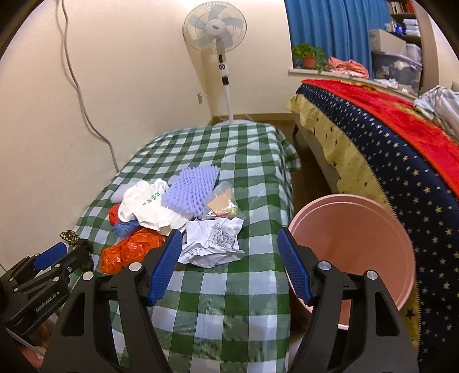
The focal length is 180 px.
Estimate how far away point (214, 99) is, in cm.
146.9
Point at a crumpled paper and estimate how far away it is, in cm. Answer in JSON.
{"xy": [214, 241], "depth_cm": 21.5}
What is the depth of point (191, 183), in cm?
32.4
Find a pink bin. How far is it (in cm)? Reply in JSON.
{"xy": [353, 252], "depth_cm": 32.1}
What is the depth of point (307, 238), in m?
0.325
